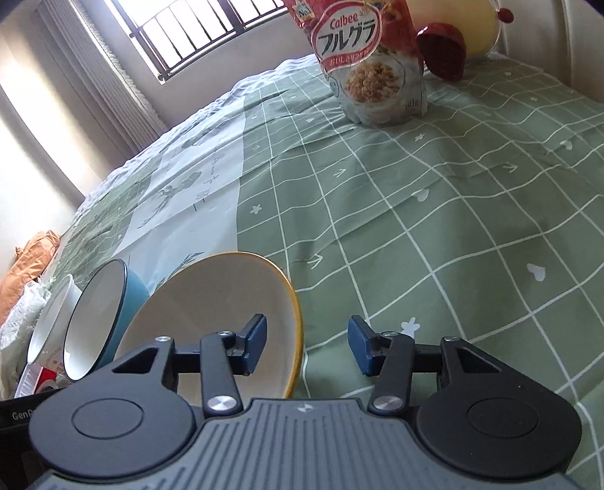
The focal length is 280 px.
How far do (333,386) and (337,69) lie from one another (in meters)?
0.38

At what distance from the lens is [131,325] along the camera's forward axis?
6.45 inches

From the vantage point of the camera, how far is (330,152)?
328 millimetres

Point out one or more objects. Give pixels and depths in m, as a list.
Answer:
- green checked bedspread (434, 211): 0.183 m

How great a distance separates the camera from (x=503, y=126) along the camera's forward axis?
0.23 m

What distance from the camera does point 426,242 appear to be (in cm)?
17.2

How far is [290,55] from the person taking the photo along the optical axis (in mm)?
1588

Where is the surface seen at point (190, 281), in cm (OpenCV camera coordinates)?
(-7.6, 1.8, 17.5)

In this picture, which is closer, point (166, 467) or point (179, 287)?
point (166, 467)

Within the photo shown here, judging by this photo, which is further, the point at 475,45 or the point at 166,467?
the point at 475,45

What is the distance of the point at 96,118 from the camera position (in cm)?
163.7

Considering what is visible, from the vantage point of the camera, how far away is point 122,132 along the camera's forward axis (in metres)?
1.77

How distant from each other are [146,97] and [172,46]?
1.506 ft

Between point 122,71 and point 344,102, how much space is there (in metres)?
2.18

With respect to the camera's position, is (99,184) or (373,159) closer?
(373,159)

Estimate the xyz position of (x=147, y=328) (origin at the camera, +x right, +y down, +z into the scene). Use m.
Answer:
(-0.108, 0.051, 0.166)

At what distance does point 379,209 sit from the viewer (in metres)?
0.22

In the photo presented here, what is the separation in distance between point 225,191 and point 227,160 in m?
0.12
